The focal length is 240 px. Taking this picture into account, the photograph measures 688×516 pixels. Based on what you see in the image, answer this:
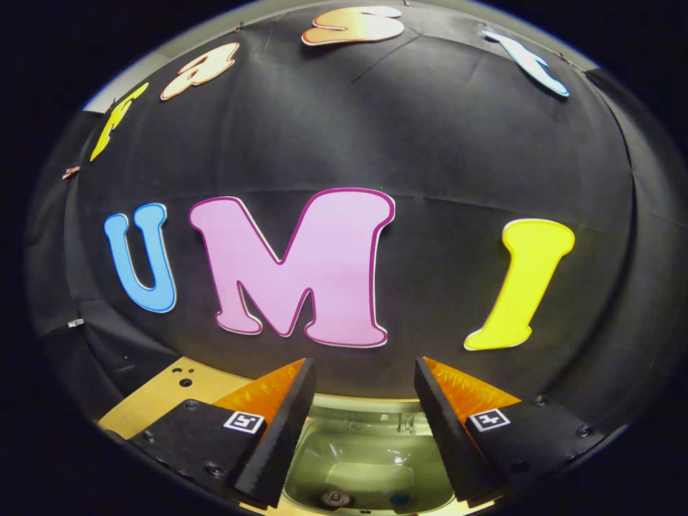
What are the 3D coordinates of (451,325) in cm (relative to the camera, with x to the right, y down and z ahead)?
(18.2, 13.1, 34.5)

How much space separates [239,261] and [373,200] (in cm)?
24.0

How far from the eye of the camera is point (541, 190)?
240mm

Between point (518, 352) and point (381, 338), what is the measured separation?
0.326m

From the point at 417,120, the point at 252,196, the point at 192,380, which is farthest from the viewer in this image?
the point at 192,380

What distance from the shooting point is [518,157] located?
0.769 feet

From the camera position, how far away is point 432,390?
88 millimetres

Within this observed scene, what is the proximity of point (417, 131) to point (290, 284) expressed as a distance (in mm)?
316

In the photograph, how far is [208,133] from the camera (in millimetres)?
294

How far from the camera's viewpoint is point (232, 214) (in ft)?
1.080

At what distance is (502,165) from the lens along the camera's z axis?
9.59 inches

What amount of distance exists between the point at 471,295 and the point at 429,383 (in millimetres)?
273

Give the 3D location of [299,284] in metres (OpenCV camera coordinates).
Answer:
(-0.070, 0.046, 0.352)

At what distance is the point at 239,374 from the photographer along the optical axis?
1.827ft

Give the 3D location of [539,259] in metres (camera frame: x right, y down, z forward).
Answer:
(0.310, -0.002, 0.269)

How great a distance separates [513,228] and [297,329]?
0.402 m

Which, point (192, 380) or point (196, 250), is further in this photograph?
point (192, 380)

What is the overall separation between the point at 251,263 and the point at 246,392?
292mm

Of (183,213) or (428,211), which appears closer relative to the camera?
(428,211)

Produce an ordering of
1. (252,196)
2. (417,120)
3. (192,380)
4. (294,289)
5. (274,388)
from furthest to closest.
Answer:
(192,380) > (294,289) > (252,196) > (417,120) > (274,388)

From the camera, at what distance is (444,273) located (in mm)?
311

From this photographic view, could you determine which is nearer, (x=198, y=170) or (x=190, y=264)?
(x=198, y=170)

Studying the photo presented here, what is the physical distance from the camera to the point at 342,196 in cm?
29.4
